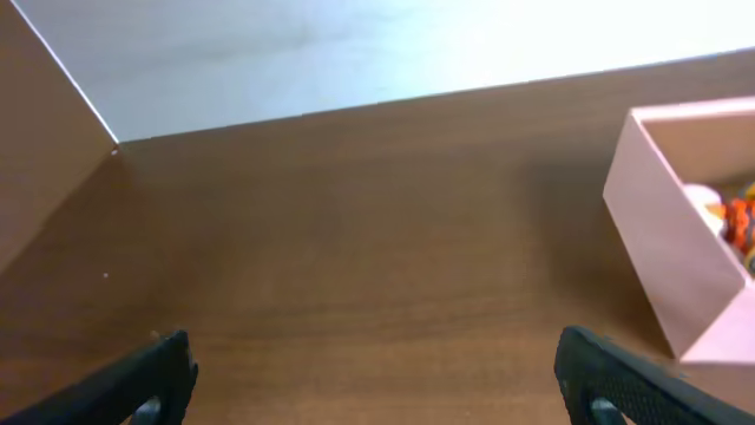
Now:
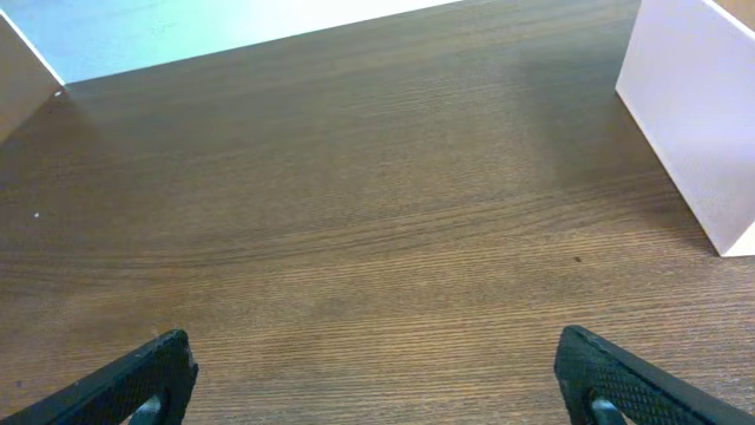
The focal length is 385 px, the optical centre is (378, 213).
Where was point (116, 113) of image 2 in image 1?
[166, 178]
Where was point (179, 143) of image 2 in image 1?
[225, 214]
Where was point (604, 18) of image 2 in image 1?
[596, 121]
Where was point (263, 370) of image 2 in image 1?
out of view
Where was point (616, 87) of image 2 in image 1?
[603, 195]
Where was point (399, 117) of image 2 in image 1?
[417, 206]
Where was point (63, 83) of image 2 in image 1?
[117, 141]
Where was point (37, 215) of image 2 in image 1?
[106, 275]
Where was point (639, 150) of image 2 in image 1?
[619, 256]
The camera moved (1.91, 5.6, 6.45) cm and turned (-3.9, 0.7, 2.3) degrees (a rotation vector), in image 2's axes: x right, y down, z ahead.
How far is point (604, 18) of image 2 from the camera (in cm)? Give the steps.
Same point in image 1: (596, 121)
Lens distortion: small
With the camera's turn undone = (596, 121) rotated by (3.9, -0.7, -2.3) degrees = (590, 85)
Shift in y = 85 - 18 = 67 px
Pixels from centre = 85 - 213 = -128 px
Depth = (focal length · move down - pixels from centre · move ahead) / shift = (385 · 5.6 - (-128) · 6.45) / 67 = (2156 - (-825.6)) / 67 = 2981.6 / 67 = 44.5 cm
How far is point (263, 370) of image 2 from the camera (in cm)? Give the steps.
Same point in image 1: out of view, so can't triangulate
Depth by eye ≈ 23.5 cm
